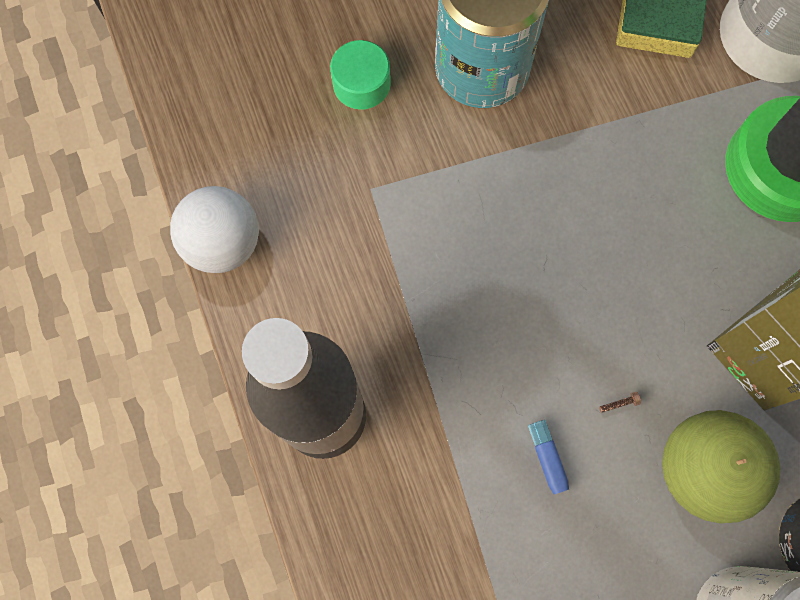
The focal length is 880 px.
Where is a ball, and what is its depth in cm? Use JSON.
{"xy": [214, 229], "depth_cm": 59.1}
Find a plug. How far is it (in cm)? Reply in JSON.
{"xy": [549, 457], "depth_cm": 59.4}
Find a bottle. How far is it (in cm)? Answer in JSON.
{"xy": [303, 388], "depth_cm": 42.4}
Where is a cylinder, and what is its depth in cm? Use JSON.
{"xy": [360, 74], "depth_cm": 65.4}
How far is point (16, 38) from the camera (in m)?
1.421
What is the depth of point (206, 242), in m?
0.592
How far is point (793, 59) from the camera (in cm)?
64.3
